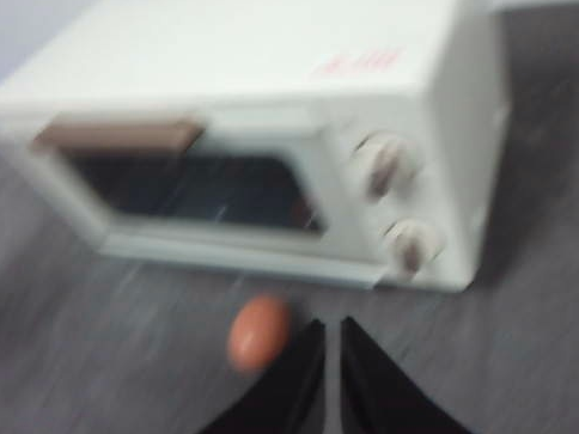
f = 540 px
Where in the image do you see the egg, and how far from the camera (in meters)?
x=257, y=334, 0.399 m
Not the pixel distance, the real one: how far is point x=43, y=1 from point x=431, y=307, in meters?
0.815 m
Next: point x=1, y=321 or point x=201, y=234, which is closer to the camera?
point x=201, y=234
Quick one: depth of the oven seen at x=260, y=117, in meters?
0.318 m
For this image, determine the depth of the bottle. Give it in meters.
I can't find the bottle in this picture.
